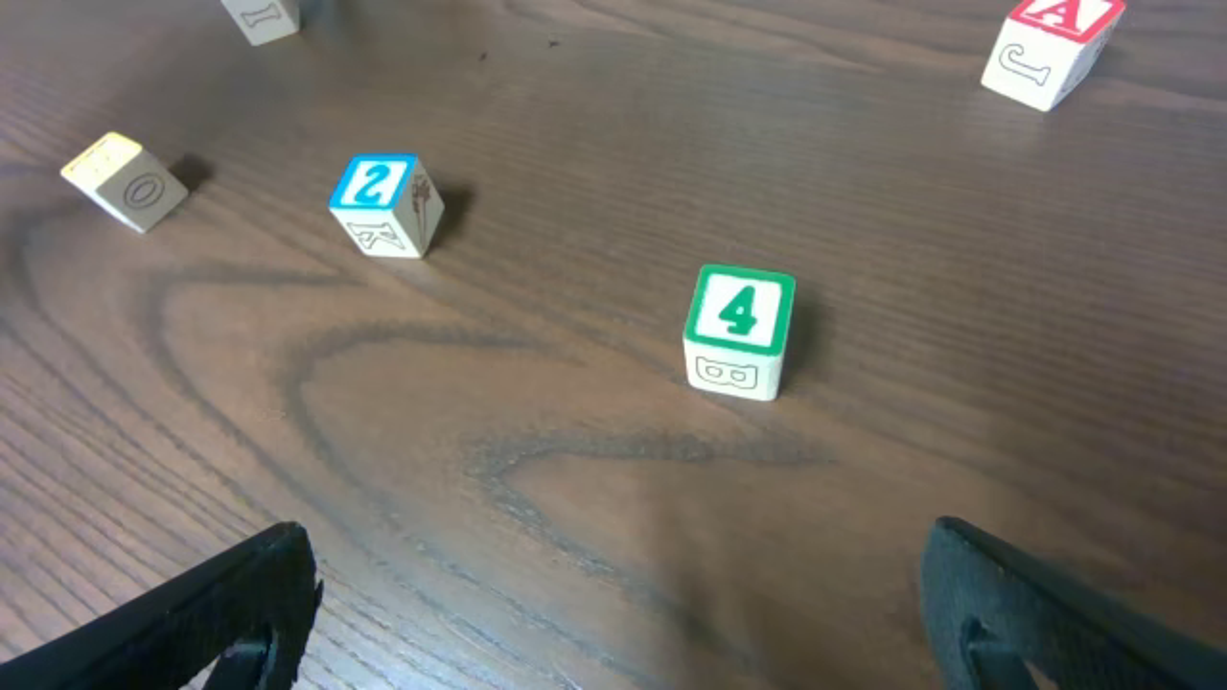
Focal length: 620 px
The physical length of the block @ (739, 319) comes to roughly 0.041 m.
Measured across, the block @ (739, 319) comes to 0.029 m.
